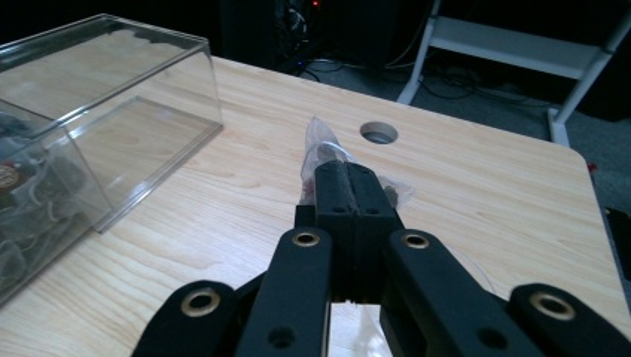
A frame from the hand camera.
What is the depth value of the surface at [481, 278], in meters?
0.277 metres
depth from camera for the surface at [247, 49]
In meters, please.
1.577 metres
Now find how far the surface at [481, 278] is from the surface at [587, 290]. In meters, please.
0.090 metres
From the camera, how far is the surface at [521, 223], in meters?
0.324 metres
